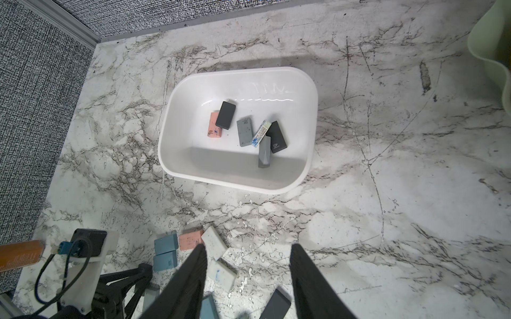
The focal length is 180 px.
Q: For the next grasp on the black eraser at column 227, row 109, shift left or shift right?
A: Left.
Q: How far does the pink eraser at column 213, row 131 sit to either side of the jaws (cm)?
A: 6.8 cm to the left.
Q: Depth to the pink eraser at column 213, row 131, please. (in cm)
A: 33.4 cm.
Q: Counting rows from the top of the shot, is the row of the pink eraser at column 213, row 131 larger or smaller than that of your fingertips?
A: Smaller.
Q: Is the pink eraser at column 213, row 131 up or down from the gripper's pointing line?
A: Down.
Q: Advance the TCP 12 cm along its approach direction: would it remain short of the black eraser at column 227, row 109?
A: Yes.
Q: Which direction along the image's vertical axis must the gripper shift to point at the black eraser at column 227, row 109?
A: Up.
